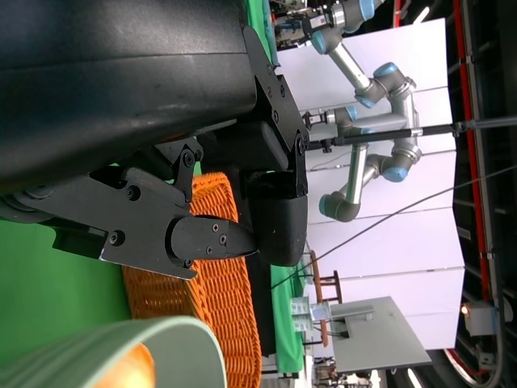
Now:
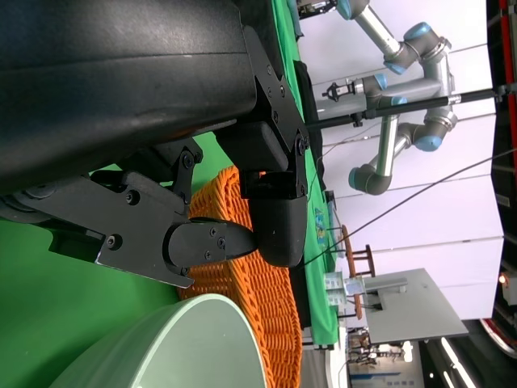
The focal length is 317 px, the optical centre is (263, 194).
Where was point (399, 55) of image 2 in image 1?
[369, 90]
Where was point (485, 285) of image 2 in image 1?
[447, 315]
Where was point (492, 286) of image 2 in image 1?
[454, 316]
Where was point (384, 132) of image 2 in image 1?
[354, 161]
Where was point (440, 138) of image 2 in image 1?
[406, 170]
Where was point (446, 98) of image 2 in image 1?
[409, 130]
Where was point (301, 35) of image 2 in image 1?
[278, 65]
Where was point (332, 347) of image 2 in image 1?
[297, 376]
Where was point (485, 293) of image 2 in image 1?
[447, 323]
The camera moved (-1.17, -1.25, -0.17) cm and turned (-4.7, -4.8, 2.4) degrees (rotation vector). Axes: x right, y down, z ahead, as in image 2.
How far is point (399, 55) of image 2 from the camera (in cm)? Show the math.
In image 1: (369, 90)
Lens distortion: small
Without the rotation = (369, 90) rotated by (4.7, 4.8, -2.4) degrees = (398, 51)
Parallax in y = 51 - 55 = -4 px, too small to triangulate
Depth by eye ≈ 151.0 cm
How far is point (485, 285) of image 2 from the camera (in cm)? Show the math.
In image 1: (447, 315)
Lens distortion: small
Without the rotation = (447, 315) rotated by (4.7, 4.8, -2.4) degrees = (483, 283)
Parallax in x = 483 - 485 = -2 px, too small to triangulate
Depth by eye ≈ 203.1 cm
